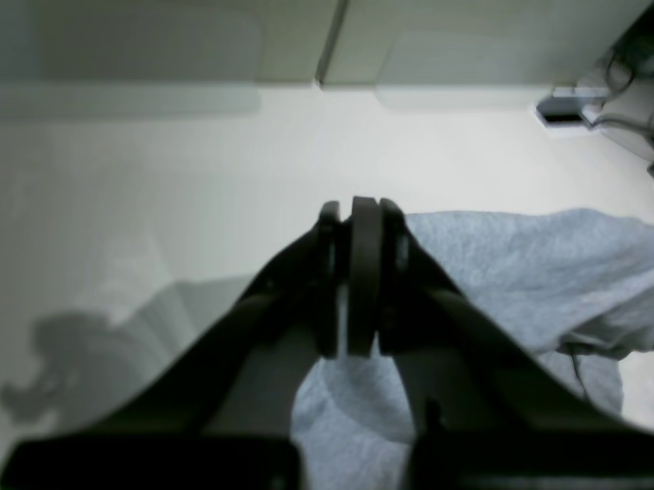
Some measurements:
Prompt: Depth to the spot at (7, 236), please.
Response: I'd estimate 39.3 centimeters.

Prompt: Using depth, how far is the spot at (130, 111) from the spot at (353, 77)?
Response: Somewhere around 35.1 centimeters.

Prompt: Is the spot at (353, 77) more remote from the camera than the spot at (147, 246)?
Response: Yes

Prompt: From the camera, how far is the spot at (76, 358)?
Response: Estimated at 35.2 centimeters.

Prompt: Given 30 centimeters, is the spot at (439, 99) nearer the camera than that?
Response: No

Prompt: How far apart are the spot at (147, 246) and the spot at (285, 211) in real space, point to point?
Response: That's roughly 15.9 centimeters.

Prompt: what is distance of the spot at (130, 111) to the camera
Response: I'd estimate 50.0 centimeters.

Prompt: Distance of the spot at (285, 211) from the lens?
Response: It's 47.2 centimeters away.

